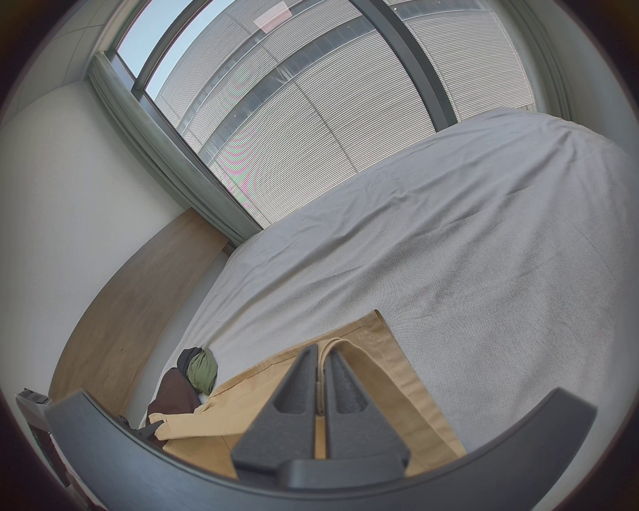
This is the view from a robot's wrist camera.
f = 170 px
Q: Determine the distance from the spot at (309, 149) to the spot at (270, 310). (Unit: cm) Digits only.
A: 91.2
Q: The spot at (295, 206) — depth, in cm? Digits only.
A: 114.4
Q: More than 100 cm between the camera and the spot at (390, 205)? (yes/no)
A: no
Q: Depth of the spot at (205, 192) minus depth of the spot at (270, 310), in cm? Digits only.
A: 57.0
